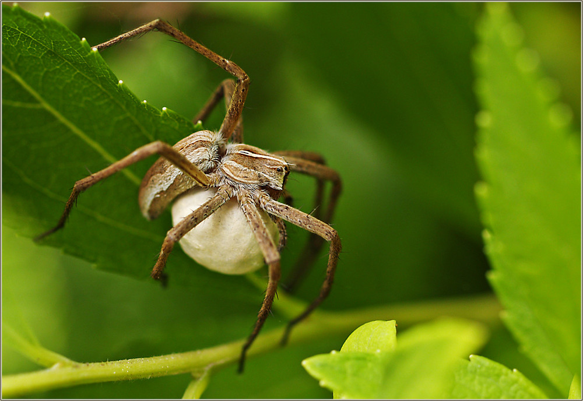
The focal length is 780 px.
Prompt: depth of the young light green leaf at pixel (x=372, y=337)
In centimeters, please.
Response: 5.9 centimeters

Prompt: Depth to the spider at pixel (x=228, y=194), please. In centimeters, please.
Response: 7.6 centimeters

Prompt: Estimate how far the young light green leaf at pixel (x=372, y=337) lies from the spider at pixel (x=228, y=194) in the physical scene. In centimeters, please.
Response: 2.3 centimeters

